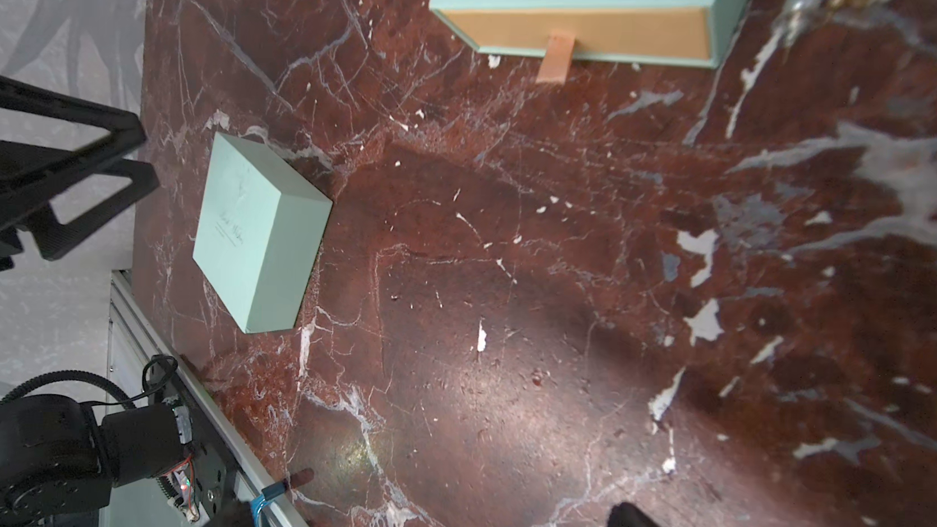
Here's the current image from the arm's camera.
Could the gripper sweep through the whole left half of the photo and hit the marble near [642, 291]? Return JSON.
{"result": "no"}
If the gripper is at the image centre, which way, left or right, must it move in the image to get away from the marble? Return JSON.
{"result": "left"}
